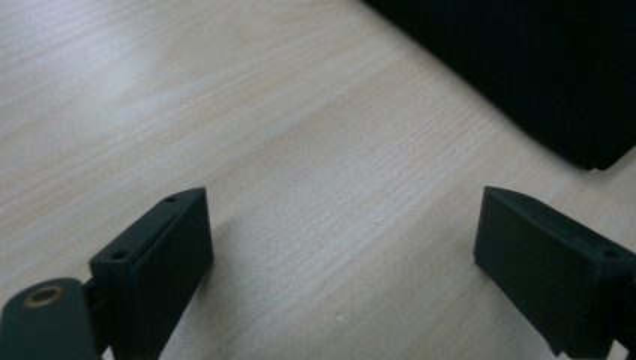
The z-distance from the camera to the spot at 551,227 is 67 mm.
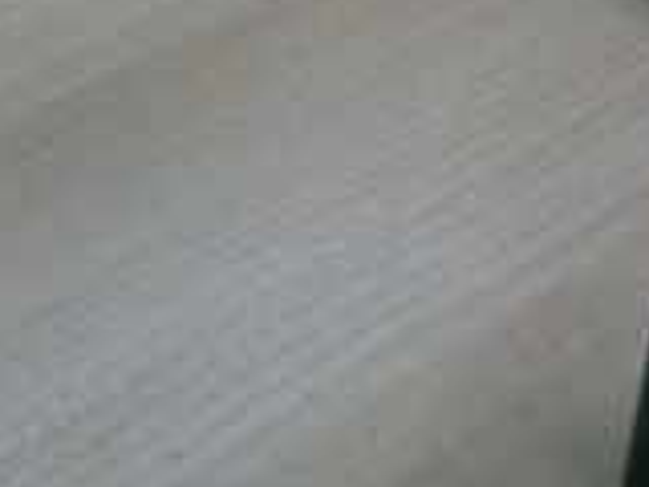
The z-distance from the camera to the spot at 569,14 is 147 mm.
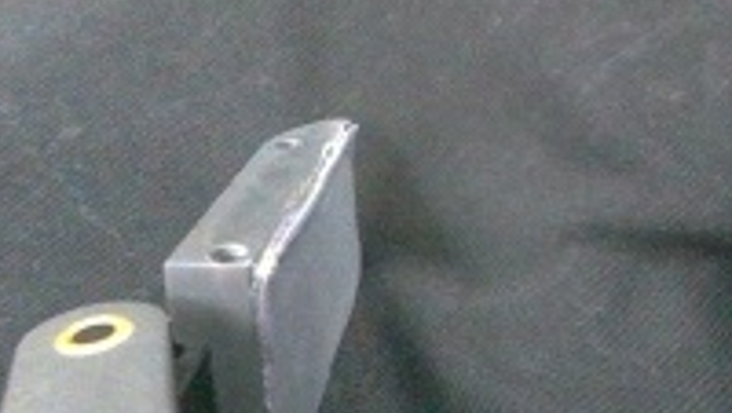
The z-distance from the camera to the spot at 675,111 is 130 mm.
